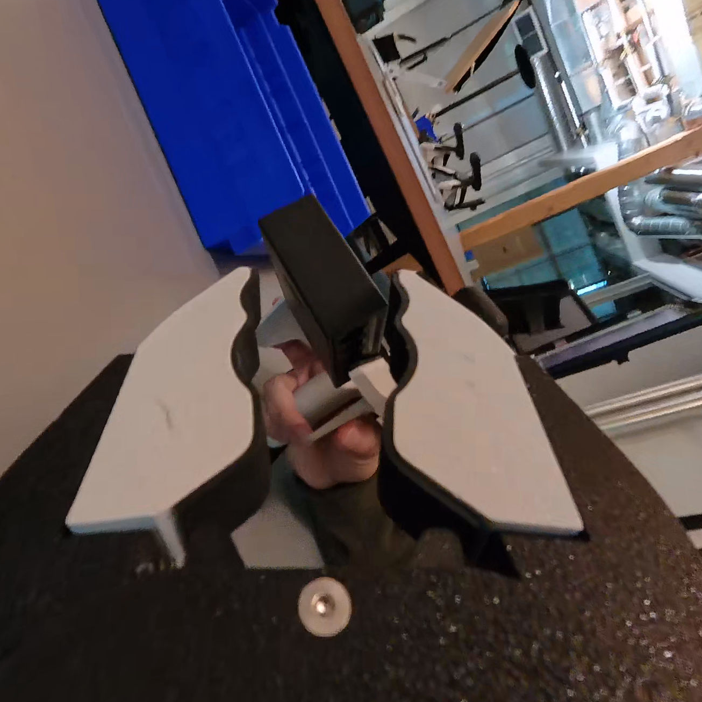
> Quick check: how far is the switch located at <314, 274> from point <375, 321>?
2.8 centimeters
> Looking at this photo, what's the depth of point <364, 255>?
142.8 centimeters
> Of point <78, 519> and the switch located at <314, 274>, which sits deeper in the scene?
the switch located at <314, 274>
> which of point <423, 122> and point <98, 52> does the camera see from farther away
point <423, 122>
